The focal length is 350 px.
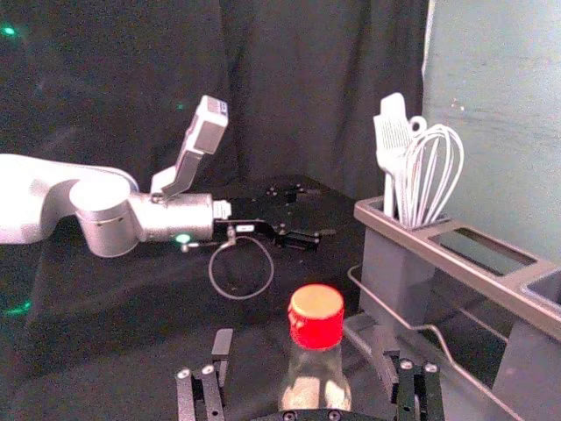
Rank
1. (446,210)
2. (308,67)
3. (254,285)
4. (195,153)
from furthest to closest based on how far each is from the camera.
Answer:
(446,210) → (308,67) → (254,285) → (195,153)

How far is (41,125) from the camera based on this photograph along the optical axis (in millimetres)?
687

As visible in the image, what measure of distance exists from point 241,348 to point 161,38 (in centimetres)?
62.1

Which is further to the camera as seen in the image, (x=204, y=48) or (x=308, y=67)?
(x=308, y=67)

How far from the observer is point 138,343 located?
0.385 meters

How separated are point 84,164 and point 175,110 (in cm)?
22.8

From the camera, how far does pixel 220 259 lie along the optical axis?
0.536 meters

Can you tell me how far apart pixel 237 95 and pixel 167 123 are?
17.2cm

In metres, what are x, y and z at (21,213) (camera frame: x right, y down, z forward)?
(-0.263, 0.002, 0.348)

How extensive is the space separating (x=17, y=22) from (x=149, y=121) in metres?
0.269

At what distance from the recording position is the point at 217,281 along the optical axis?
0.486 metres

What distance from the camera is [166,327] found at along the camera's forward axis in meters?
0.407

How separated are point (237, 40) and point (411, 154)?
0.600 metres

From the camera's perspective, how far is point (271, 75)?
31.97 inches

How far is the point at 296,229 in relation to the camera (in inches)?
16.57

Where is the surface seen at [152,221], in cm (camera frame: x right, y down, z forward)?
(-14.3, 1.2, 38.9)

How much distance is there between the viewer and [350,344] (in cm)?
38.4

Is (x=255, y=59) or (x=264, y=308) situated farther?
(x=255, y=59)

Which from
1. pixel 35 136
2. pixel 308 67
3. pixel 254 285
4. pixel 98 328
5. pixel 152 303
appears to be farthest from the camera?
pixel 308 67

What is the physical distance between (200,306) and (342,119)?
645mm

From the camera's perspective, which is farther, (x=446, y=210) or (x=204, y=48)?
(x=446, y=210)

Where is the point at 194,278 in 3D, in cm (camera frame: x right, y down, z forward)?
(-12.2, 9.6, 49.2)

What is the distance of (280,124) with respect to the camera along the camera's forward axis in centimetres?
87.6
